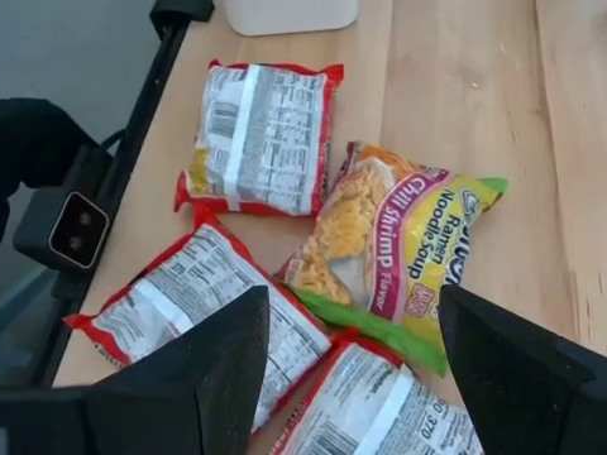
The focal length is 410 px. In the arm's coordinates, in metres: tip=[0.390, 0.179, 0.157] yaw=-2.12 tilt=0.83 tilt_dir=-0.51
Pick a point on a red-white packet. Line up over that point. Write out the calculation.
Red-white packet: at (369, 412)
Going straight down, the gripper lands at: (350, 370)
Error right in the picture ≈ 0.010 m
Error up in the picture ≈ -0.022 m
Picture right, in the arm's axes = (cos(yaw), sin(yaw)) = (cos(-2.12), sin(-2.12)) = (-0.522, -0.853)
Picture up, in the arm's axes = (-sin(yaw), cos(yaw)) = (0.853, -0.522)
Move = error right * picture right + error up * picture up = 0.010 * (-0.522, -0.853) + (-0.022) * (0.853, -0.522) = (-0.024, 0.003) m
Target = tip + move = (0.390, 0.179) + (-0.024, 0.003) = (0.366, 0.182) m
Distance to move = sqrt((-0.024)^2 + 0.003^2) = 0.024 m
Lined up already (within 0.02 m)? 0.024 >= 0.02, so no
